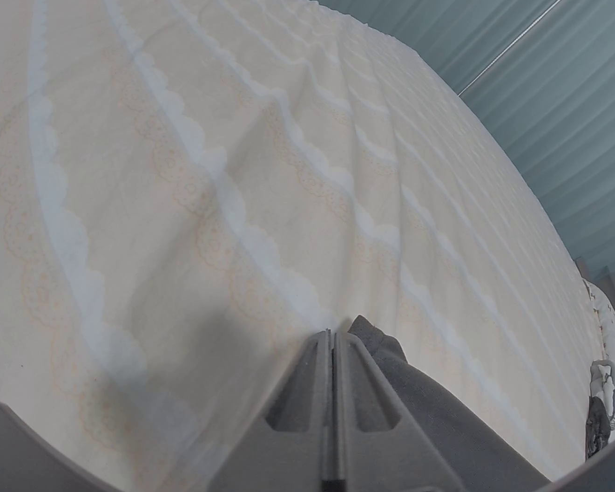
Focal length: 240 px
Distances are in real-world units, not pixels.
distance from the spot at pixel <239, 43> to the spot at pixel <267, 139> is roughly 13.7 centimetres
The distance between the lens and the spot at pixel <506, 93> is 86.0 centimetres.
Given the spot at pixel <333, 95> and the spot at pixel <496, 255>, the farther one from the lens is the spot at pixel <496, 255>.
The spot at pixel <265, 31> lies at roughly 21.5 centimetres from the camera.
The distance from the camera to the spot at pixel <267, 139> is 14.5 centimetres.
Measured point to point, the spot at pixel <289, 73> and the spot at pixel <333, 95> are 4.8 centimetres apart.
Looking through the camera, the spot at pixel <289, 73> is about 18.5 centimetres away.
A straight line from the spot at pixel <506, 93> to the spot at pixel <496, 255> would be 129.2 centimetres long.
